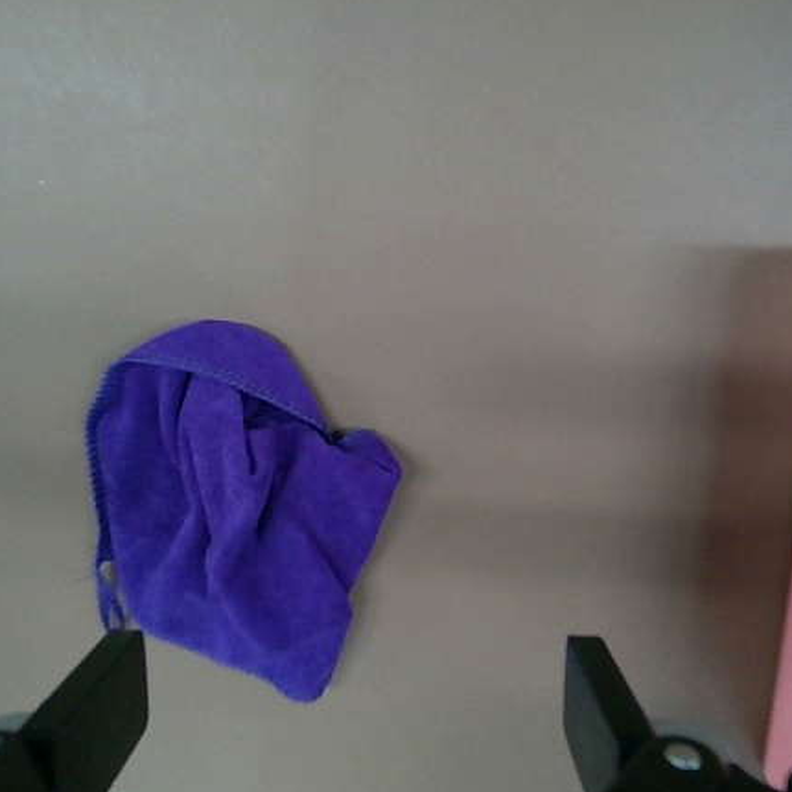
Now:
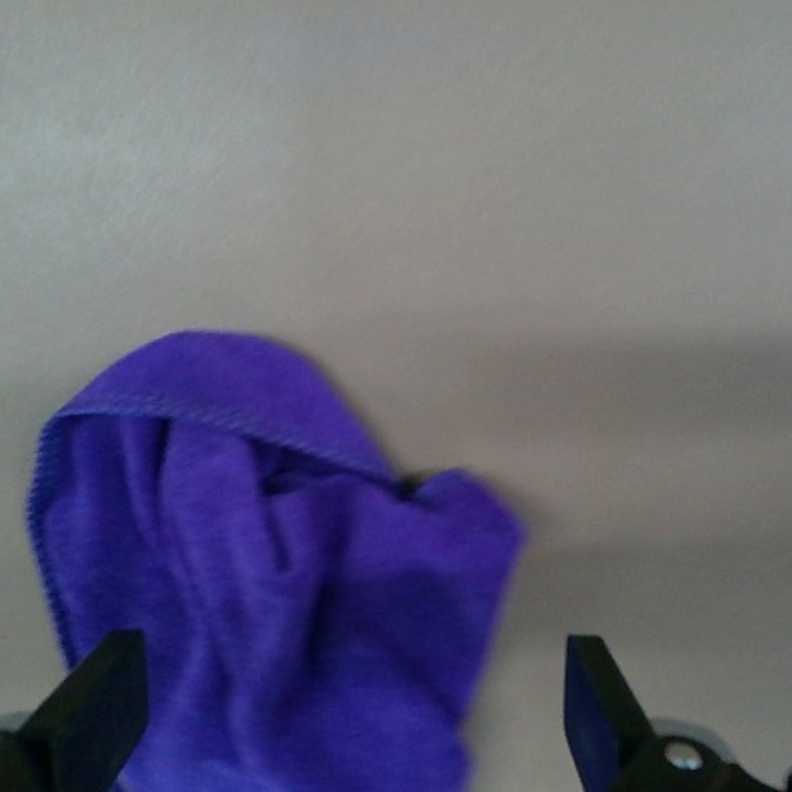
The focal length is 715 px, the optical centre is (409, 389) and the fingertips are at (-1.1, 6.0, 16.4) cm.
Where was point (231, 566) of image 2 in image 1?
[220, 468]
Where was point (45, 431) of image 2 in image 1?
[109, 369]
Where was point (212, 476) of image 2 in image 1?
[215, 412]
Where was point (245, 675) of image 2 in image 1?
[220, 534]
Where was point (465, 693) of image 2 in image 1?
[354, 571]
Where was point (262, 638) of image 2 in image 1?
[234, 512]
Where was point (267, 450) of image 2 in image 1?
[251, 400]
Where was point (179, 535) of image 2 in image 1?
[188, 445]
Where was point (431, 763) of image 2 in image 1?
[327, 609]
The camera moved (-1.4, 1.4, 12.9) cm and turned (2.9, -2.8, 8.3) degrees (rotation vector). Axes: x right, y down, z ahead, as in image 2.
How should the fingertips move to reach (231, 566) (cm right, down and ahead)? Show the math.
Match in image 1: (220, 468)
Lens distortion: small
Corrected for the turn = (220, 468) rotated by (-2.9, 2.8, -8.3) degrees = (271, 528)
Disparity in x = 271 - 231 = 40 px
Pixels from centre = 271 - 409 = -138 px
Depth = (focal length × move right - pixels from centre × move ahead) / disparity = (715 × (-1.4) - (-138) × 12.9) / 40 = (-1001 - (-1780.2)) / 40 = 779.2 / 40 = 19.5 cm
Right of the camera = (x - centre x) × depth / focal length = (231 - 409) × 19.5 / 715 = -4.9 cm
Down from the camera = (y - centre y) × depth / focal length = (566 - 389) × 19.5 / 715 = 4.8 cm
Offset = (right, down, depth) - fingertips = (-4.9, 4.8, 19.5) - (-1.1, 6.0, 16.4) = (-3.8, -1.2, 3.1) cm
Between the fingers? no
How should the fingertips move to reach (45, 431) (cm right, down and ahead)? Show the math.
Match in image 1: (109, 369)
Lens distortion: small
Corrected for the turn = (109, 369) rotated by (-2.9, 2.8, -8.3) degrees = (152, 445)
Disparity in x = 152 - 45 = 107 px
Pixels from centre = 152 - 409 = -257 px
Depth = (focal length × move right - pixels from centre × move ahead) / disparity = (715 × (-1.4) - (-257) × 12.9) / 107 = (-1001 - (-3315.3)) / 107 = 2314.3 / 107 = 21.6 cm
Right of the camera ≈ -11.1 cm
Down from the camera ≈ 1.3 cm
Offset = (right, down, depth) - fingertips = (-11.1, 1.3, 21.6) - (-1.1, 6.0, 16.4) = (-10.0, -4.7, 5.2) cm
Between the fingers? no
